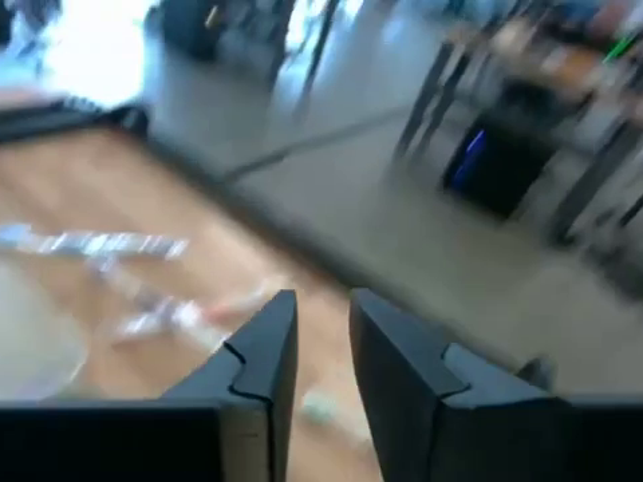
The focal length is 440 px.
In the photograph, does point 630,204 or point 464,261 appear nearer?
point 464,261

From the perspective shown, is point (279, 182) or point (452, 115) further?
point (452, 115)

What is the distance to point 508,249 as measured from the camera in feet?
8.282

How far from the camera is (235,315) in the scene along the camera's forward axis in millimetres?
464

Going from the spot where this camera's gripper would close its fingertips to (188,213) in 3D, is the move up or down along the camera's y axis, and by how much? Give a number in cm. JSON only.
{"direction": "up", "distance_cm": 5.5}

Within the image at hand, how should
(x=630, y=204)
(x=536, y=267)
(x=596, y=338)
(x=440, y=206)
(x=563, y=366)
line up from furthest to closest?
(x=630, y=204) > (x=440, y=206) > (x=536, y=267) > (x=596, y=338) > (x=563, y=366)

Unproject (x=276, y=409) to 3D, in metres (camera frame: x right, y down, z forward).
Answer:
(-0.006, 0.024, 0.062)

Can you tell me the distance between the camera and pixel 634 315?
2.362 meters

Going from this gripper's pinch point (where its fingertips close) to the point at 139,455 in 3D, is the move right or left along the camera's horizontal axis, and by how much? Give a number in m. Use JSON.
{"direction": "left", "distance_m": 0.018}

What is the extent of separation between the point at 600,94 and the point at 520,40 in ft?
1.843

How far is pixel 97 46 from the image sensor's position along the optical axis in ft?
10.410

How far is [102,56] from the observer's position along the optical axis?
3.050 meters

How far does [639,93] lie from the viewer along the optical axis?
8.181 ft

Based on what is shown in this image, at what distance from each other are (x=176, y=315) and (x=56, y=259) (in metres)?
0.146

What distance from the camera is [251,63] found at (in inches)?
139.10

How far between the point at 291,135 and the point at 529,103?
154.9cm

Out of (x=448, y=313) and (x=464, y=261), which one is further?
(x=464, y=261)

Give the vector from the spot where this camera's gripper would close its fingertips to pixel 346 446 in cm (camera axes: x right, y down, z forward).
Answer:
(1.8, 16.4, 27.9)

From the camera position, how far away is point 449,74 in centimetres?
297.1

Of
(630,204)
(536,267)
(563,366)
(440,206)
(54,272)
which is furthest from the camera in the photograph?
(630,204)

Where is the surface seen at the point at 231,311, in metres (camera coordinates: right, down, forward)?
(-0.097, 0.075, 0.465)

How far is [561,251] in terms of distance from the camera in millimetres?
2697

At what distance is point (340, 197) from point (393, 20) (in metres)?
2.751

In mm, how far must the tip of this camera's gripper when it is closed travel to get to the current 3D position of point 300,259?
456

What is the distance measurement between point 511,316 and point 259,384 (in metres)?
2.198

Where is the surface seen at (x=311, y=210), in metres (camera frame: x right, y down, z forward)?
(-0.056, -0.156, 2.261)

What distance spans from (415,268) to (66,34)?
9.983ft
